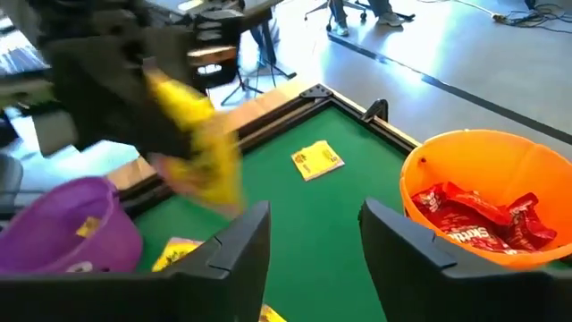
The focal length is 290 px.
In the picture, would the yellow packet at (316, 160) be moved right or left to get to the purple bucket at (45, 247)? Left
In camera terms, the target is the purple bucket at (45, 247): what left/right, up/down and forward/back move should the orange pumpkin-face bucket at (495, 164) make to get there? Left by 0.646 m, down by 0.129 m and forward by 0.071 m
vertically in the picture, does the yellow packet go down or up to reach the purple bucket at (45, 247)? Down
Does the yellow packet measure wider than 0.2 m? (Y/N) N
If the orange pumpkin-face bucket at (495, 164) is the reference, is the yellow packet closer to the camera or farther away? Farther
